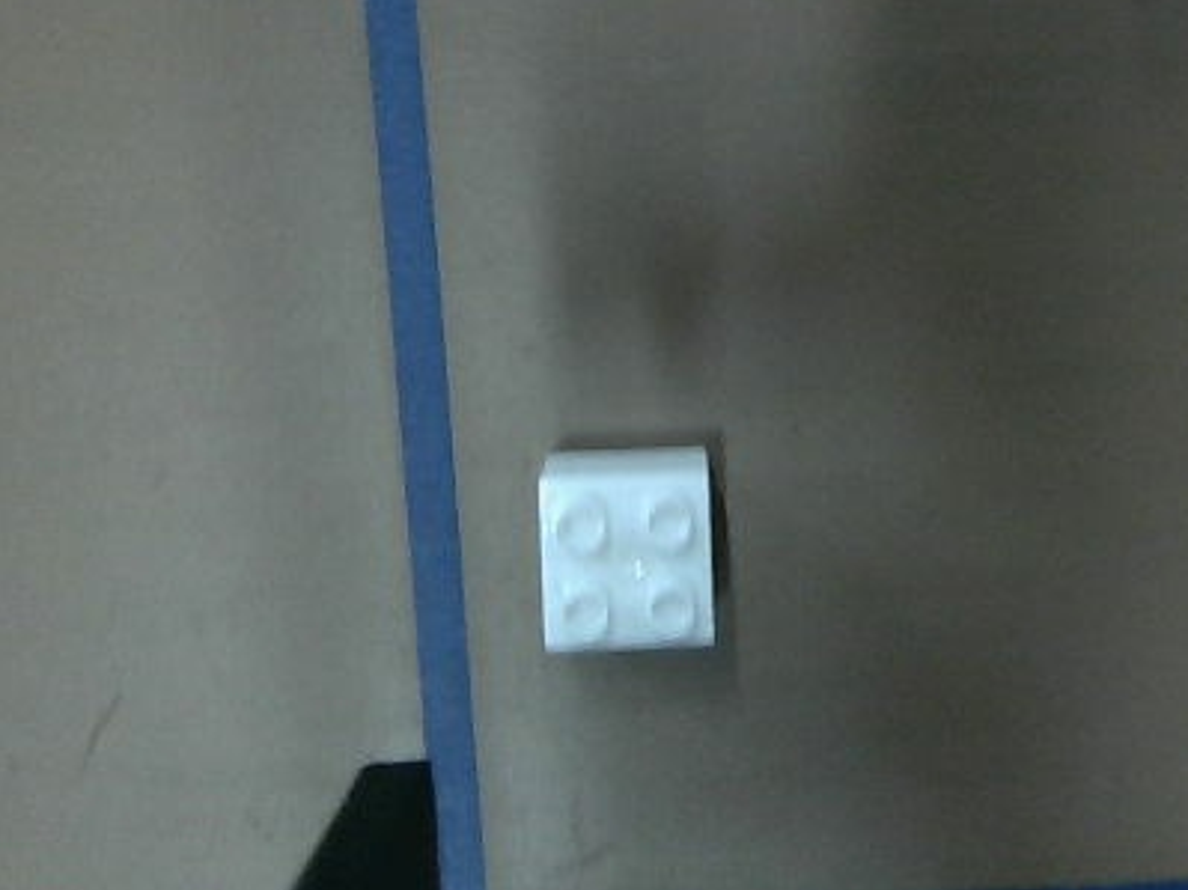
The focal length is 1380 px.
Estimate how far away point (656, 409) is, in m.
0.275
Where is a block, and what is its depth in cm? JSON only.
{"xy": [626, 581], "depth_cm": 26.1}
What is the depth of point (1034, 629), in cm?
28.2
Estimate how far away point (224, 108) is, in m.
0.266
